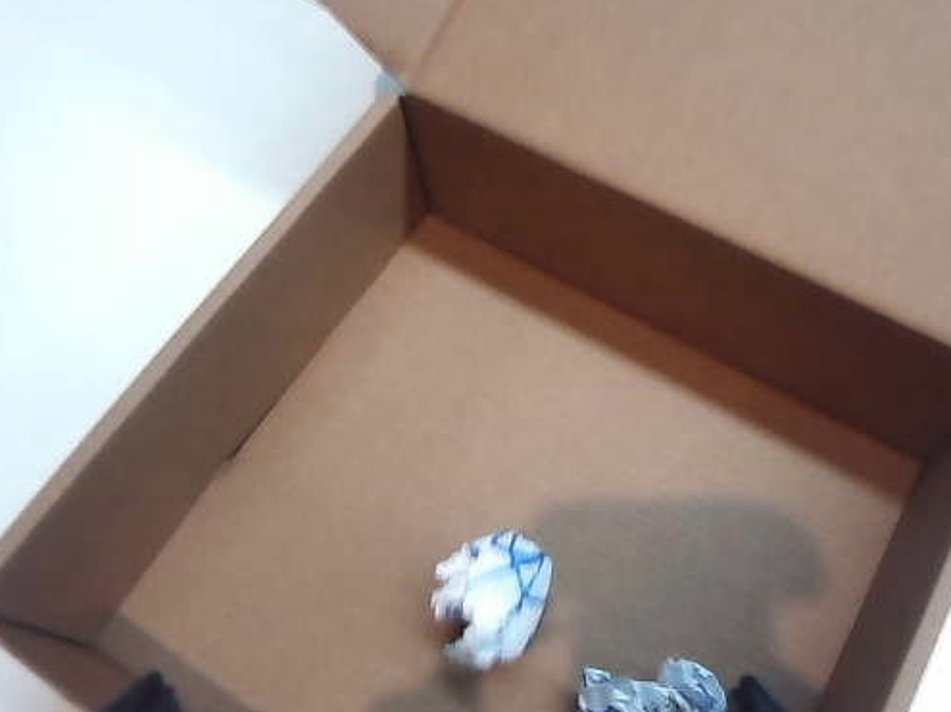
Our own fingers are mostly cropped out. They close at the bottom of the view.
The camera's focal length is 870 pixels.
From the end effector fingertips to the box at (706, 246) it is seven inches.
